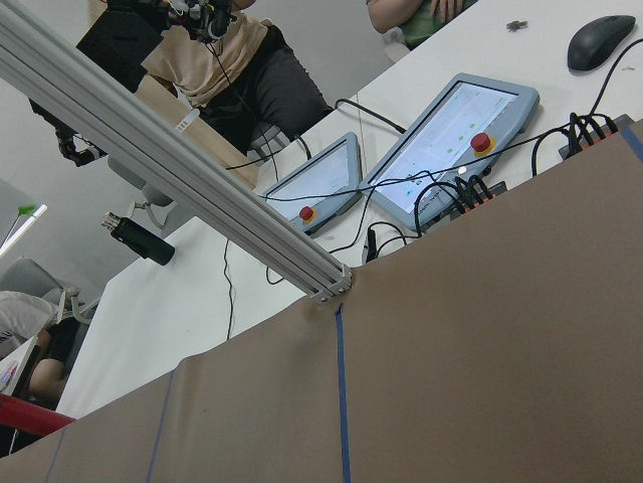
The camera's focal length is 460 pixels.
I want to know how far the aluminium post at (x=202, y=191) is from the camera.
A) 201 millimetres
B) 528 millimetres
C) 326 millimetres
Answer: B
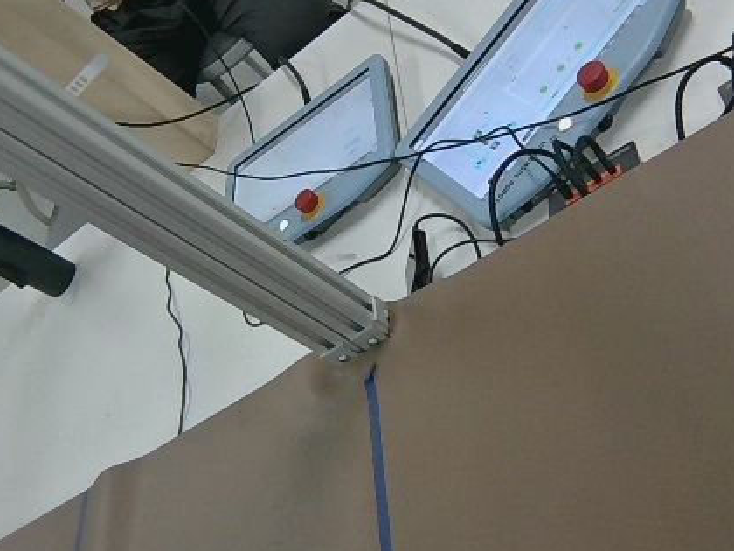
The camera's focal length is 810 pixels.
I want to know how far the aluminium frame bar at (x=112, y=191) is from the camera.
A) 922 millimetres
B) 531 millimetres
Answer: B
